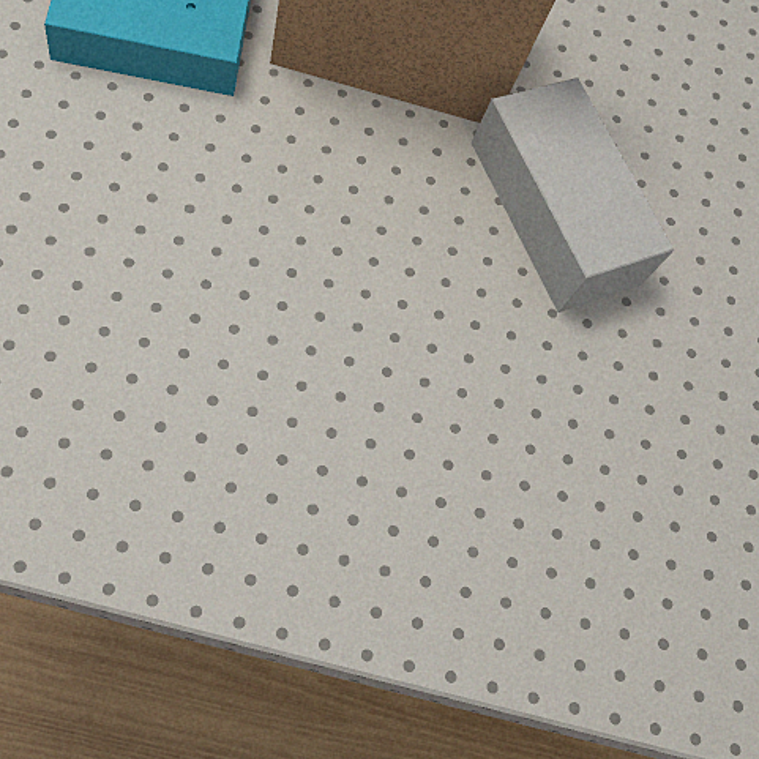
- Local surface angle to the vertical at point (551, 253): 0°
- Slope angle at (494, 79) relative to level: 90°
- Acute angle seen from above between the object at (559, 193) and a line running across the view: 66°
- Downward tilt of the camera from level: 64°
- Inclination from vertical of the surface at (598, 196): 90°
